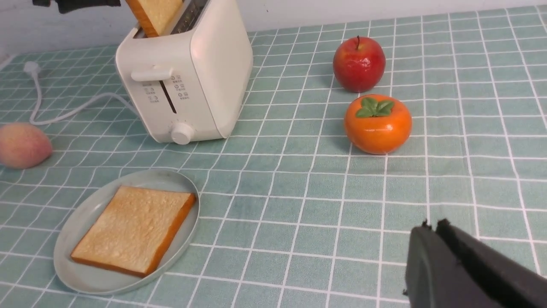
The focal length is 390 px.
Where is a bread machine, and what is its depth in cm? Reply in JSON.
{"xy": [183, 69], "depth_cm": 49.2}
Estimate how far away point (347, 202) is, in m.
0.46
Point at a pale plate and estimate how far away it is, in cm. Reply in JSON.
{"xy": [92, 280], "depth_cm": 44.8}
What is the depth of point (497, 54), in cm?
61.8
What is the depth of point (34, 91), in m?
0.88
